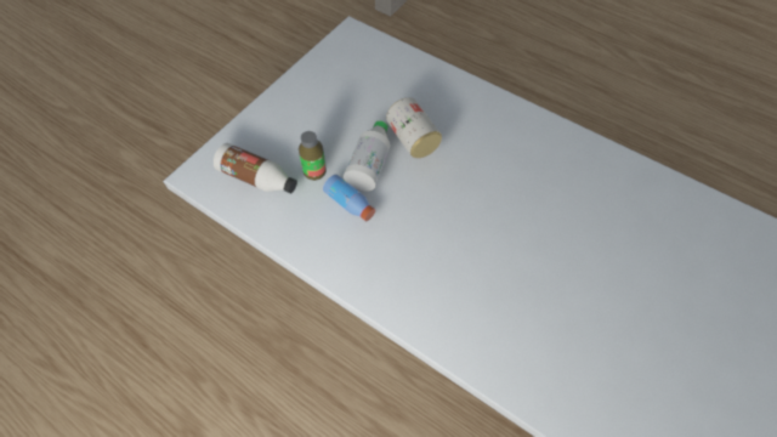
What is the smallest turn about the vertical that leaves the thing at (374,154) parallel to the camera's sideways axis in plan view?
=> 74 degrees
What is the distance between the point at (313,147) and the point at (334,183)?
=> 3 in
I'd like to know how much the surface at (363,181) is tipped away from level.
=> 89 degrees
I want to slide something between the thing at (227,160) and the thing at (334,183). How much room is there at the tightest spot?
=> 2 in
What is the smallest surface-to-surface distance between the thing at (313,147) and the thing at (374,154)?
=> 2 in
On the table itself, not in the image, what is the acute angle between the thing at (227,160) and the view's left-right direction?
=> 26 degrees
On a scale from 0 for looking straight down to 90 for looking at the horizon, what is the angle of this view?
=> 30 degrees
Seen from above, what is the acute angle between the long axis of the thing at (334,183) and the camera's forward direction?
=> 50 degrees
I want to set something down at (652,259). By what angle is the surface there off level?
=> 0 degrees
